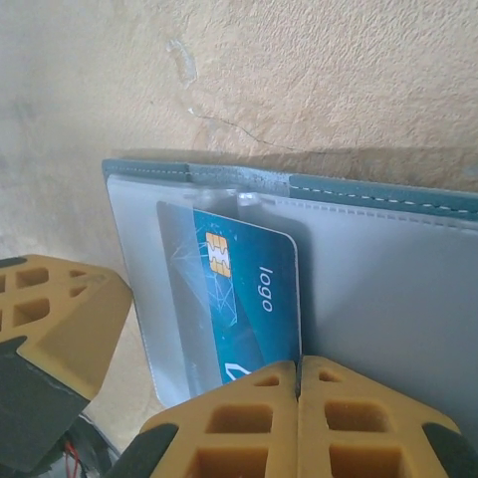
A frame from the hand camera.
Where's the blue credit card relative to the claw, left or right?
Left.
